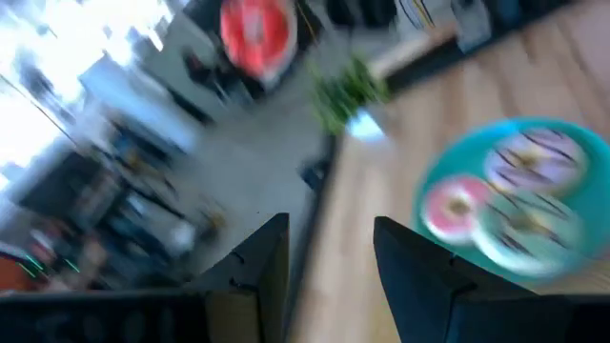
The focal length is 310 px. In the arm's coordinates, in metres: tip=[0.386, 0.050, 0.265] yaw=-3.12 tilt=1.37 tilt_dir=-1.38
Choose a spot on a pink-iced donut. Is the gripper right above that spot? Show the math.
Pink-iced donut: pixel (454, 199)
Spot straight below the gripper: below the image
Offset right in the image ≈ 0.027 m
Offset up in the image ≈ 0.196 m
Image right, in the arm's axes = (cos(yaw), sin(yaw)) = (cos(-3.12), sin(-3.12)) = (-1.000, -0.022)
Image up, in the arm's axes = (-sin(yaw), cos(yaw)) = (0.022, -1.000)
Move = offset right * image right + offset up * image up = 0.027 * (-1.000, -0.022) + 0.196 * (0.022, -1.000) = (-0.023, -0.197) m
New position = tip + move = (0.386, 0.050) + (-0.023, -0.197) = (0.363, -0.147) m
Length of the move = sqrt((-0.023)^2 + (-0.197)^2) = 0.198 m
Lined up (within 0.02 m)? 0.198 >= 0.02, so no
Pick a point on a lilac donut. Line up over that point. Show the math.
Lilac donut: pixel (537, 161)
Spot straight below the gripper: below the image
Offset right in the image ≈ 0.114 m
Offset up in the image ≈ 0.183 m
Image right, in the arm's axes = (cos(yaw), sin(yaw)) = (cos(-3.12), sin(-3.12)) = (-1.000, -0.022)
Image up, in the arm's axes = (-sin(yaw), cos(yaw)) = (0.022, -1.000)
Move = offset right * image right + offset up * image up = 0.114 * (-1.000, -0.022) + 0.183 * (0.022, -1.000) = (-0.110, -0.186) m
New position = tip + move = (0.386, 0.050) + (-0.110, -0.186) = (0.276, -0.136) m
Length of the move = sqrt((-0.110)^2 + (-0.186)^2) = 0.216 m
Lined up to begin with (within 0.02 m)? 0.216 >= 0.02, so no
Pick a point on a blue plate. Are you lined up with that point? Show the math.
Blue plate: pixel (462, 157)
Spot straight below the gripper: below the image
Offset right in the image ≈ 0.062 m
Offset up in the image ≈ 0.260 m
Image right, in the arm's axes = (cos(yaw), sin(yaw)) = (cos(-3.12), sin(-3.12)) = (-1.000, -0.022)
Image up, in the arm's axes = (-sin(yaw), cos(yaw)) = (0.022, -1.000)
Move = offset right * image right + offset up * image up = 0.062 * (-1.000, -0.022) + 0.260 * (0.022, -1.000) = (-0.056, -0.261) m
New position = tip + move = (0.386, 0.050) + (-0.056, -0.261) = (0.330, -0.211) m
Length of the move = sqrt((-0.056)^2 + (-0.261)^2) = 0.267 m
Lined up (within 0.02 m)? 0.267 >= 0.02, so no
